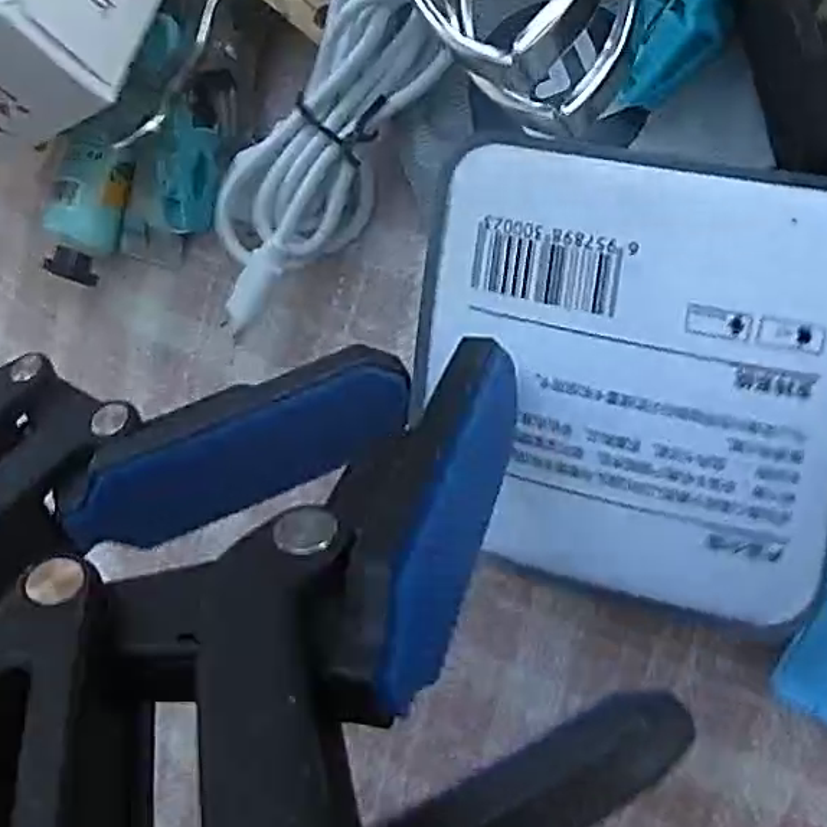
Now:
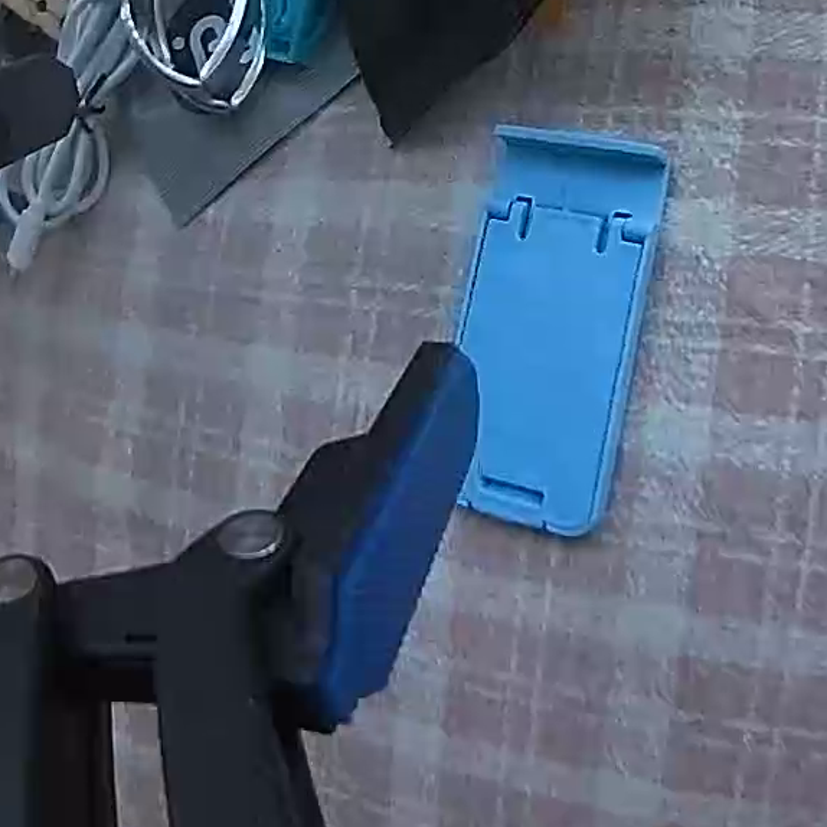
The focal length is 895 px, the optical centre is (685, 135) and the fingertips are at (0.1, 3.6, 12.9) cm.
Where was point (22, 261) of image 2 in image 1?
[246, 311]
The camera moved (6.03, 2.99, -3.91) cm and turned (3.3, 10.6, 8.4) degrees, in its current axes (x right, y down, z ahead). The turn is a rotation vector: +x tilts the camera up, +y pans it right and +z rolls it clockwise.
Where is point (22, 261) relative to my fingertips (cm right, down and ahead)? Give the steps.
Same point in image 1: (246, 311)
Lens distortion: significant, but it mostly cancels in the depth
Without the rotation = (246, 311) rotated by (-3.3, -10.6, -8.4) degrees = (49, 474)
Shift in y = 474 - 261 = 213 px
Pixels from centre = 474 - 135 = 339 px
Depth = (focal length * move down - pixels from centre * move ahead) / shift = (895 * 2.99 - 339 * (-3.91)) / 213 = (2676.05 - (-1325.49)) / 213 = 4001.54 / 213 = 18.8 cm
Right of the camera: about -17.7 cm
Down from the camera: about 3.4 cm
From the fingertips = (right, down, depth) - fingertips = (-17.7, 3.4, 18.8) - (0.1, 3.6, 12.9) = (-17.8, -0.2, 5.9) cm
Would closing now pinch that exact spot? no
